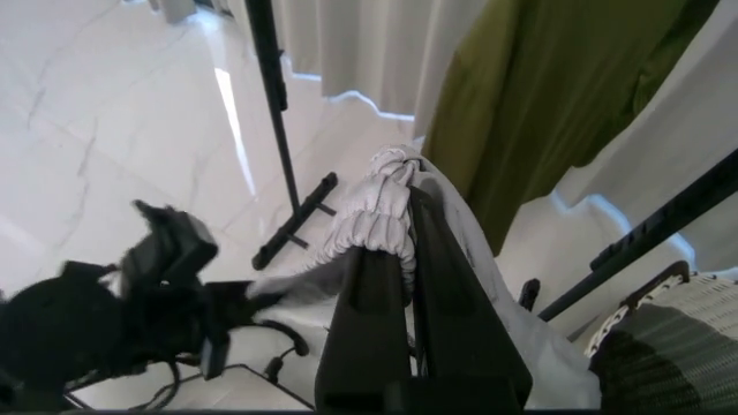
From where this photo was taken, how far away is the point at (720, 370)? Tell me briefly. The depth of the point at (720, 370) is 0.762m.
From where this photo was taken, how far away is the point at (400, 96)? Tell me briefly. The depth of the point at (400, 96) is 1.387m.
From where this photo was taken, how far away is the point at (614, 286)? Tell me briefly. The depth of the point at (614, 286) is 1.097m.
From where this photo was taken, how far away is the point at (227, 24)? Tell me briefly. The depth of the point at (227, 24) is 1.730m.
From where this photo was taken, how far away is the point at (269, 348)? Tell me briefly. The depth of the point at (269, 348) is 0.965m.
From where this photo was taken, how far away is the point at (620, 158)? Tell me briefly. The depth of the point at (620, 158) is 1.047m.
